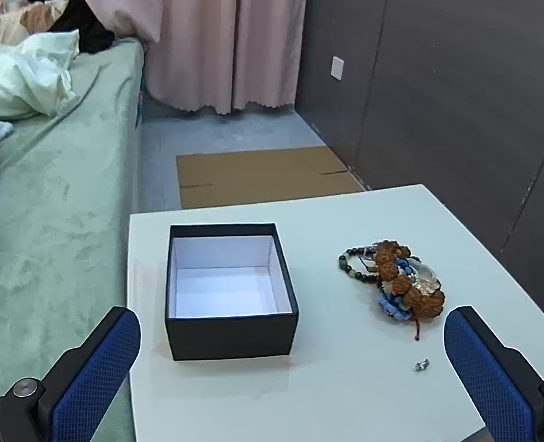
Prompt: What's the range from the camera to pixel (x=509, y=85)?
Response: Approximately 0.67 m.

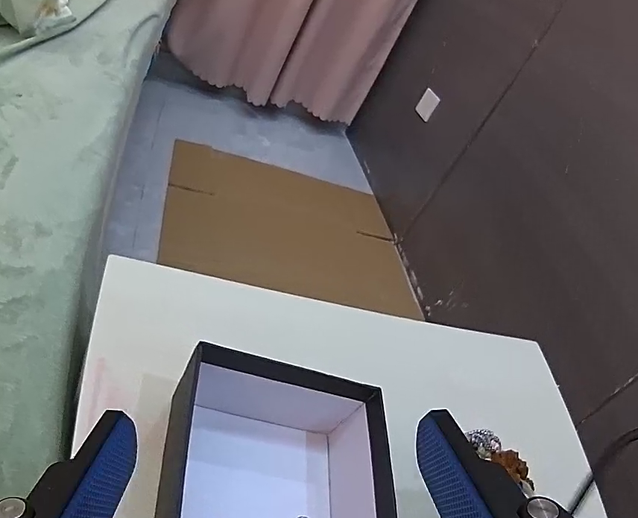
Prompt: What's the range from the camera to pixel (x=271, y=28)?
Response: Approximately 1.41 m.

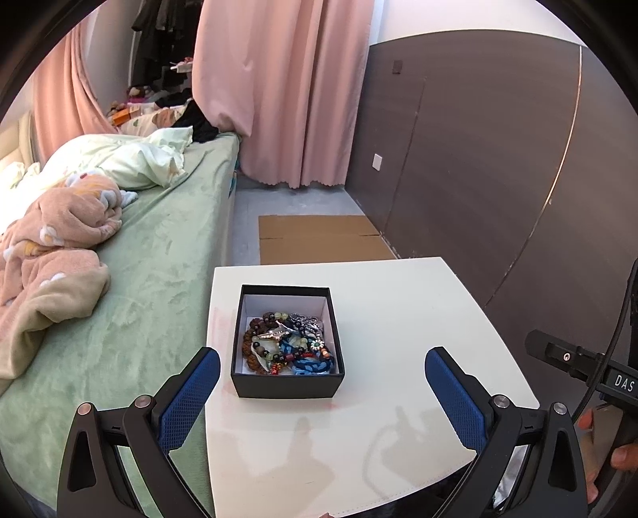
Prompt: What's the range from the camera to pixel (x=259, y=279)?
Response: Approximately 0.37 m.

